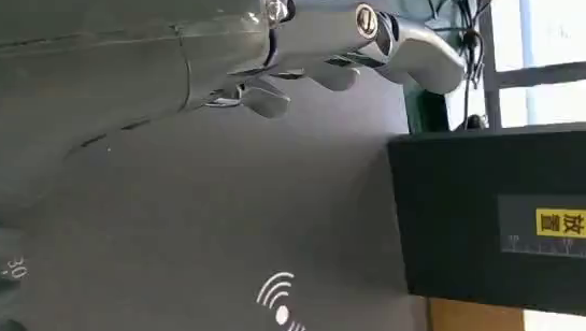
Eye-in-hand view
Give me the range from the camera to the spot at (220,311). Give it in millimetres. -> 220 millimetres
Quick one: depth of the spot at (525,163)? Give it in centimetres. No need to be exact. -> 29 centimetres
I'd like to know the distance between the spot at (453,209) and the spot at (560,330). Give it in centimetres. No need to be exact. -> 240 centimetres
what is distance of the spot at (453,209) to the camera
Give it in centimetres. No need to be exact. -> 33 centimetres
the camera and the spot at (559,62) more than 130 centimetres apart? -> Yes
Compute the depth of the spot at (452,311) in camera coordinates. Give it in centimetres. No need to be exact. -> 41 centimetres
